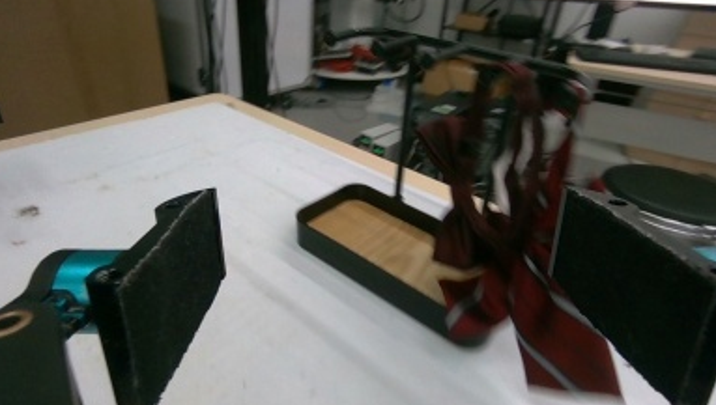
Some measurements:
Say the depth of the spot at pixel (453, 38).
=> about 3.1 m
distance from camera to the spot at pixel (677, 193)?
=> about 1.0 m
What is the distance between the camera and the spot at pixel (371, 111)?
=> about 2.6 m
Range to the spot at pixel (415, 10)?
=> about 3.2 m
